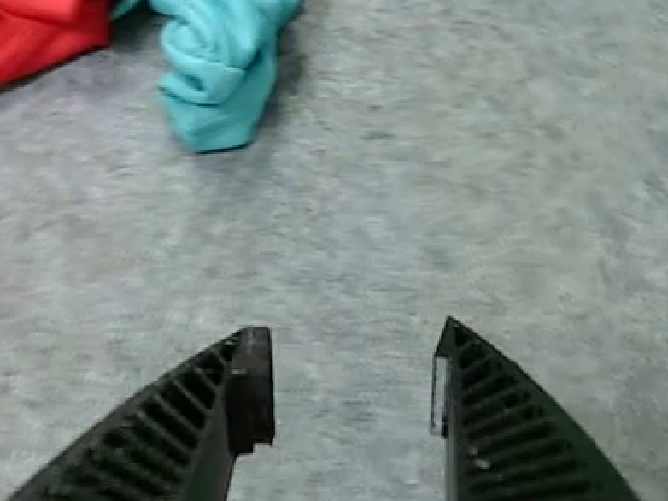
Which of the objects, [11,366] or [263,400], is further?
[11,366]

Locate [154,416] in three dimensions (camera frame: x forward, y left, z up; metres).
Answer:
(0.110, 0.025, -0.023)

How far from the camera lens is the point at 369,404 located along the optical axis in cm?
28.6

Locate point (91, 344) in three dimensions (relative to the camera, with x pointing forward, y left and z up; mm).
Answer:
(290, 91, -35)

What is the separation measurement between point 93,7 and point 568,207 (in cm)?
21.3

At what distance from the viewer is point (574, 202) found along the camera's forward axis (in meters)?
0.319

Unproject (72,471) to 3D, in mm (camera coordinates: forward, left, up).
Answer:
(95, 32, -27)

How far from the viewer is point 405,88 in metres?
0.335

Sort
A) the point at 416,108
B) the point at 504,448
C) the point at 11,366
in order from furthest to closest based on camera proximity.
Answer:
the point at 416,108 → the point at 11,366 → the point at 504,448

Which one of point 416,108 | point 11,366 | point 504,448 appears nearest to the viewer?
point 504,448

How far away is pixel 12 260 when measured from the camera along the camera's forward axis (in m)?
0.300

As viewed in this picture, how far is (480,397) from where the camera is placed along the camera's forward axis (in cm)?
11.9

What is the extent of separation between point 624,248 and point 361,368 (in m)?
0.116

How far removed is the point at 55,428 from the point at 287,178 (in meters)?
0.130

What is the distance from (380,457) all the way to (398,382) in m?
0.028

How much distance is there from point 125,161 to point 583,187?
0.189 m

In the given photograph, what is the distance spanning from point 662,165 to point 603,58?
55mm

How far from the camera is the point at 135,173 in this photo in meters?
0.316

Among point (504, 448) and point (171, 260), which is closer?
point (504, 448)

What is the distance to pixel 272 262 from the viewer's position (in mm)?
304

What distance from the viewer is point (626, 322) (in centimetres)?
30.2

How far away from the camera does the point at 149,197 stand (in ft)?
1.024
